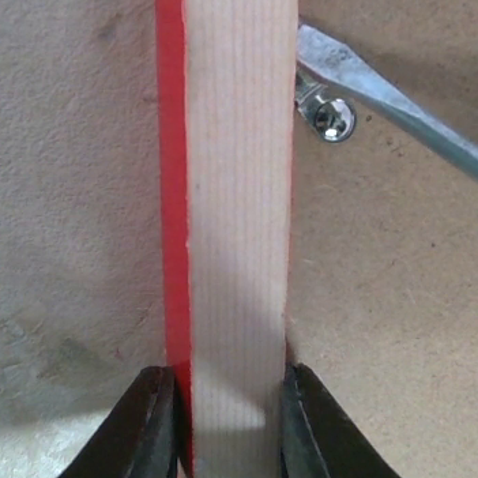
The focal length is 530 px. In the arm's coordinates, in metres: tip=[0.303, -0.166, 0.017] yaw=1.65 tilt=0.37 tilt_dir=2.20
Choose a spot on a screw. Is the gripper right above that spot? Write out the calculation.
Screw: at (332, 123)
Spot straight below the gripper: (228, 397)
Error right in the picture ≈ 0.018 m
Error up in the picture ≈ 0.048 m
Picture right, in the arm's axes = (cos(yaw), sin(yaw)) = (cos(1.65), sin(1.65)) = (-0.079, 0.997)
Picture up, in the arm's axes = (-sin(yaw), cos(yaw)) = (-0.997, -0.079)
Move = error right * picture right + error up * picture up = 0.018 * (-0.079, 0.997) + 0.048 * (-0.997, -0.079) = (-0.049, 0.014) m
Goal = tip + move = (0.303, -0.166) + (-0.049, 0.014) = (0.254, -0.152) m
Distance to move = sqrt((-0.049)^2 + 0.014^2) = 0.051 m
Lined up (within 0.02 m)? 0.051 >= 0.02, so no
